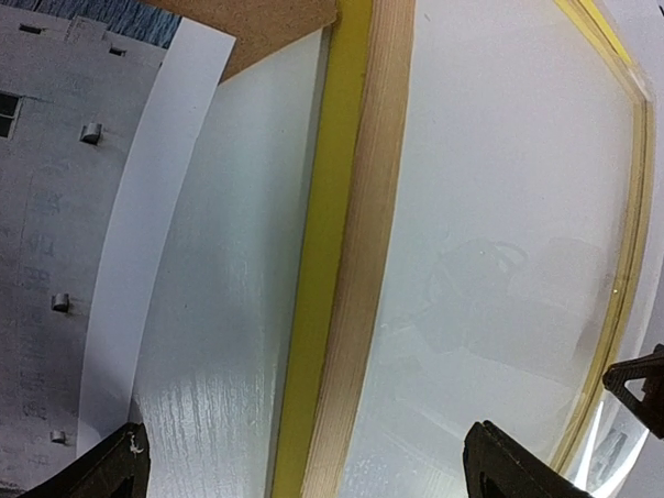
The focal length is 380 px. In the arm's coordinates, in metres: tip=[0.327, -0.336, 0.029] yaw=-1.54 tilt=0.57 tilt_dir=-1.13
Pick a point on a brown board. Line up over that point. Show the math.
Brown board: at (264, 26)
Going straight down, the gripper lands at: (272, 411)
Gap right in the image ≈ -0.002 m
Gap up in the image ≈ 0.112 m
Image right, in the arm's axes = (cos(yaw), sin(yaw)) = (cos(-1.54), sin(-1.54)) = (0.031, -1.000)
Image up, in the arm's axes = (-sin(yaw), cos(yaw)) = (1.000, 0.031)
Move = gap right × image right + gap up × image up = -0.002 × (0.031, -1.000) + 0.112 × (1.000, 0.031) = (0.112, 0.005) m
Target = tip + move = (0.327, -0.336) + (0.112, 0.005) = (0.439, -0.331) m
Distance to move = √(0.112² + 0.005²) = 0.112 m
Already lined up (within 0.02 m)? 0.112 ≥ 0.02, so no
